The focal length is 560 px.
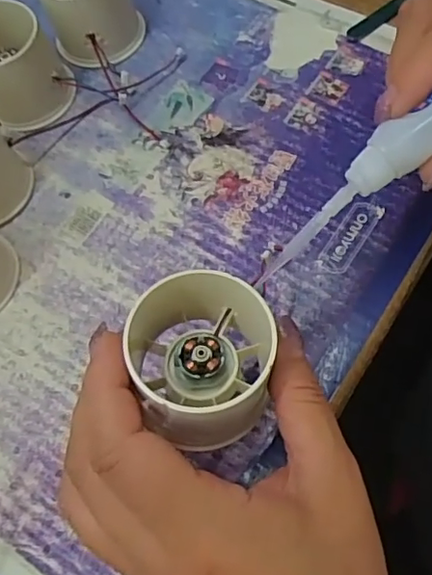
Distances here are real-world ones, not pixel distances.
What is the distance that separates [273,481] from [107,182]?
0.656 feet

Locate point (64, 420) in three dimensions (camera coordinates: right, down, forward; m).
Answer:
(-0.070, 0.062, 0.279)

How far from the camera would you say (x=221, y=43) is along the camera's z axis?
0.35 m

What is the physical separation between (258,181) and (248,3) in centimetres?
14.2

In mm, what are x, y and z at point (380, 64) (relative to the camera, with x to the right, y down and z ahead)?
(101, -138, 328)

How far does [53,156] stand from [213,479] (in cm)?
23.0

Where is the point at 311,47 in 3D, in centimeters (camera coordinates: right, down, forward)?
(6.1, -15.2, 34.3)

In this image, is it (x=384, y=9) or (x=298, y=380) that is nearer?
(x=298, y=380)

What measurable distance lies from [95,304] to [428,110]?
0.619 feet

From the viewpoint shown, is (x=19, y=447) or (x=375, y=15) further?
(x=375, y=15)

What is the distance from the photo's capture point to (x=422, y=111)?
0.658 feet

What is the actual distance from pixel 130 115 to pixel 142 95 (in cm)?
1.7

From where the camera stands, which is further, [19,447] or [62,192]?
[62,192]

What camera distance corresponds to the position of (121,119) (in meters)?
0.34

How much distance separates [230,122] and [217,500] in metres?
0.23

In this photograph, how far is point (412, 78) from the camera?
0.20 metres

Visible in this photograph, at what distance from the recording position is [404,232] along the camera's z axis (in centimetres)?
28.4

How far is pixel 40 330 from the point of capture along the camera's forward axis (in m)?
0.30

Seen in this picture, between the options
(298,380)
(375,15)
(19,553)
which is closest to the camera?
(298,380)

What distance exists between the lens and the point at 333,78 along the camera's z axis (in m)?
0.33

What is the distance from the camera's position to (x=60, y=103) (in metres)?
0.34

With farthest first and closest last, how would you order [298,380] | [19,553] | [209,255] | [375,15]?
[375,15] → [209,255] → [19,553] → [298,380]

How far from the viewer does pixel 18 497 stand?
269 mm
